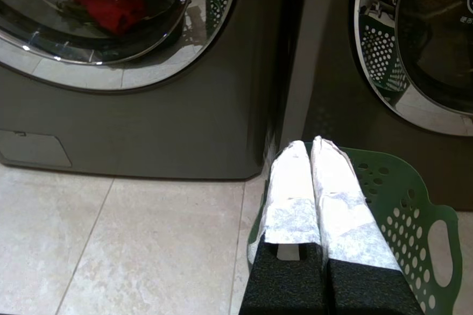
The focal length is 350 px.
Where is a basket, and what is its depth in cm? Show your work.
Location: (378, 44)
Opposite edges: (365, 63), (397, 54)
Size in the image = √((397 − 365)² + (63 − 54)²) = 33 px
Actual size ≈ 5.5 cm
Depth = focal length × actual size / size in the image = 350 × 5.5 / 33 = 58.3 cm
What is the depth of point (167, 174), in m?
0.900
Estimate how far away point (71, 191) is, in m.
0.872
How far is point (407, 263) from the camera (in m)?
0.615
